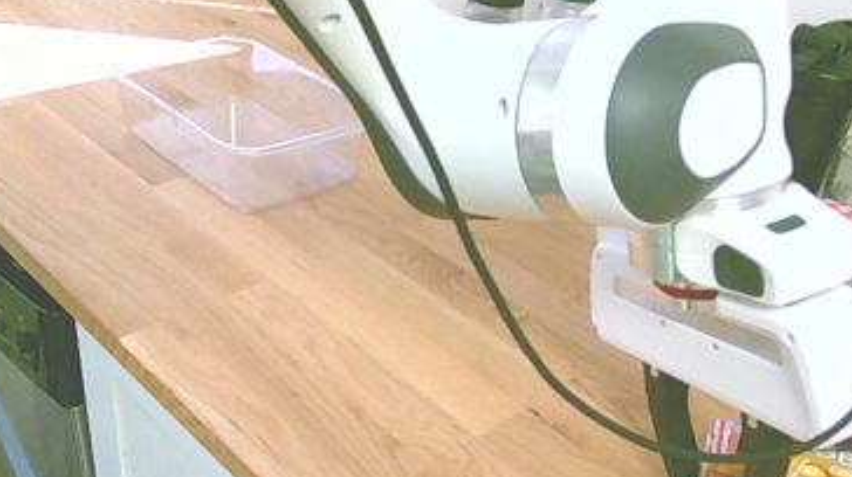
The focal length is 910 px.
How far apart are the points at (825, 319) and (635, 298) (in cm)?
14.3
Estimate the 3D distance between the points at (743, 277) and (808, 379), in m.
0.06
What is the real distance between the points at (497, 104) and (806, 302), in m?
0.18
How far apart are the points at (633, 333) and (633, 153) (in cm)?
22.2
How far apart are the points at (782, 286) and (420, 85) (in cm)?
19.4
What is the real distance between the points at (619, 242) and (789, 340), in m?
0.14
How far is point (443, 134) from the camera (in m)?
0.43
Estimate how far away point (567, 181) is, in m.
0.39
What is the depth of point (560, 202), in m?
0.41
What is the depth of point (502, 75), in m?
0.41
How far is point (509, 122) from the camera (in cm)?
40.2
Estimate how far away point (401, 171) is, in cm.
46.2
